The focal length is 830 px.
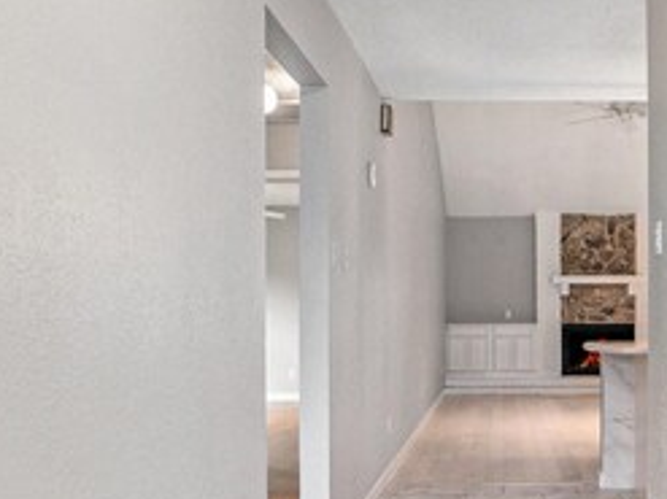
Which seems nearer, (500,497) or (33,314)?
(33,314)

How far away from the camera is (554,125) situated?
926cm

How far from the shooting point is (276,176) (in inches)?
229

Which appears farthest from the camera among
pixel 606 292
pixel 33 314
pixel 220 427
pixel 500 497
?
pixel 606 292

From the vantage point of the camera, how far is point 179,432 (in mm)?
2010

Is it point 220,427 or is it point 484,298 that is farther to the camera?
point 484,298

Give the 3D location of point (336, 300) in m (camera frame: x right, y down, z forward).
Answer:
(0.03, 0.24, 3.80)

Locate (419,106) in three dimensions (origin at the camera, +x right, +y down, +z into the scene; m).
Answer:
(0.85, -1.33, 7.93)

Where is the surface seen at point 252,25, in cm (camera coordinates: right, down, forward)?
(-21, -65, 265)

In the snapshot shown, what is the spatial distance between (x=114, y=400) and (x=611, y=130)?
8.41 meters

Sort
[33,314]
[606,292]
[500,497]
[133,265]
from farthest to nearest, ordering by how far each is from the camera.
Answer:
[606,292], [500,497], [133,265], [33,314]

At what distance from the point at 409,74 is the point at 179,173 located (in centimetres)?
300

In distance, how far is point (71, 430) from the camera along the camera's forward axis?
1.54 m

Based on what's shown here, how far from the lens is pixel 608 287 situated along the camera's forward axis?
10.2 m

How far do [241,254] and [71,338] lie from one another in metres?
0.96

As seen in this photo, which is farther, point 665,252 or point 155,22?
point 665,252

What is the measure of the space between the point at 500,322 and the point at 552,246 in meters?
1.21

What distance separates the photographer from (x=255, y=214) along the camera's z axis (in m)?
2.62

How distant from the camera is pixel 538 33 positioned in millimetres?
3987

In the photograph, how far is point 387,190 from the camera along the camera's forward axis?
557 centimetres

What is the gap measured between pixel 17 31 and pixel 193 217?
76 cm

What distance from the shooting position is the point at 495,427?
23.4ft

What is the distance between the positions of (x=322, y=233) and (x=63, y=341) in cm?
219
